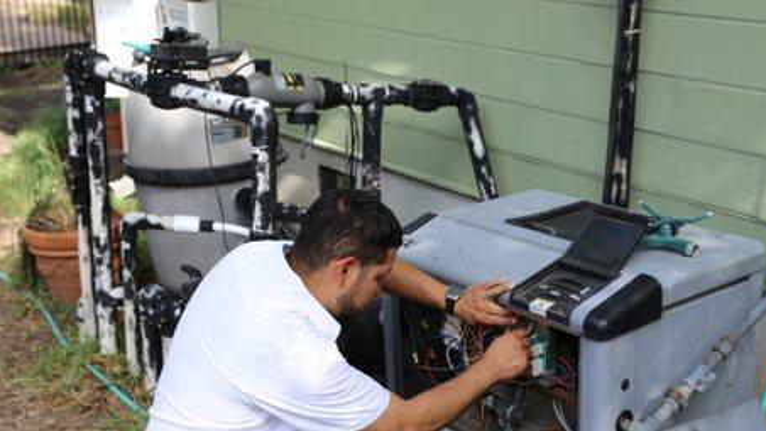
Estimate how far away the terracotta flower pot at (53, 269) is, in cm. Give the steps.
Edges: (62, 231), (62, 303)
Physical size: about 37.0 cm
Apparent size = 303 - 231 = 72 px
Focal length: about 1020 px
Depth = focal length * physical size / apparent size = 1020 * 37.0 / 72 = 524.2 cm
